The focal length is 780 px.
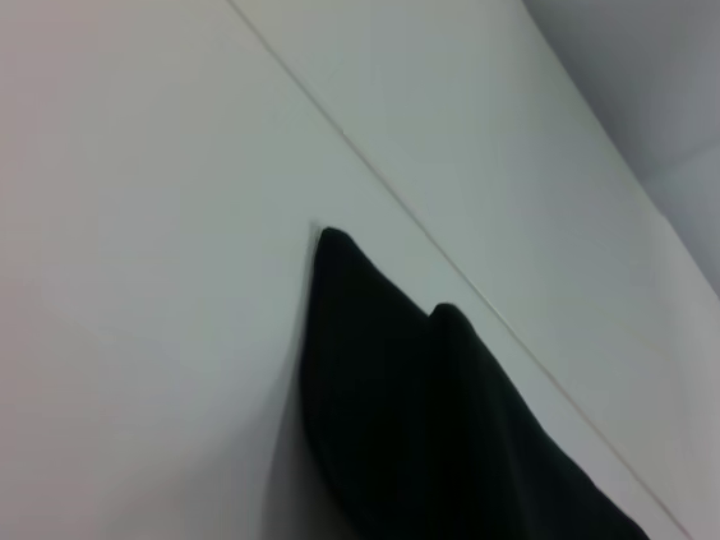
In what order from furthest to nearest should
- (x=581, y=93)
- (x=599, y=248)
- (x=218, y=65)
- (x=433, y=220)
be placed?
(x=581, y=93) → (x=599, y=248) → (x=433, y=220) → (x=218, y=65)

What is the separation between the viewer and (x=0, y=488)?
16.6 centimetres

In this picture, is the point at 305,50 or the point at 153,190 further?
the point at 305,50

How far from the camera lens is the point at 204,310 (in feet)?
0.81

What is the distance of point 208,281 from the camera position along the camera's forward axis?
25.4cm

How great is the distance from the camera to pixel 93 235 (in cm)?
22.1

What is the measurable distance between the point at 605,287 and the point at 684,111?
16.23 inches

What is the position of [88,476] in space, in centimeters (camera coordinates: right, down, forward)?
(-6.5, 5.0, 18.5)

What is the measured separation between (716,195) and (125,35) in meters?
0.93

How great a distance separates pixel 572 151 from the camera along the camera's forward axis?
76.1cm

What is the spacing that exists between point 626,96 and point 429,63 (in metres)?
0.51

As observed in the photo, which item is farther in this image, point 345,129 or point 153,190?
point 345,129

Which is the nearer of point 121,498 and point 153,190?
point 121,498

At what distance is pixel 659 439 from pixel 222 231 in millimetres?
442

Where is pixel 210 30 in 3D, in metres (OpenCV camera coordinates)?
(-0.063, -0.100, 0.326)

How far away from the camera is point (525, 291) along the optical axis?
493 mm

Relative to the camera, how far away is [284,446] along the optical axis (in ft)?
0.81

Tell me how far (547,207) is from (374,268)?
309mm

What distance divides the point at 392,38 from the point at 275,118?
0.18 metres

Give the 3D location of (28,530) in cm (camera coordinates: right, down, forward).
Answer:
(-7.2, 5.7, 16.7)

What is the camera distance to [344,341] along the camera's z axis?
0.30 m

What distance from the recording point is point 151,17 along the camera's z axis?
29.4cm

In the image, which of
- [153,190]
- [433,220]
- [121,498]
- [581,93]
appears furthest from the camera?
[581,93]
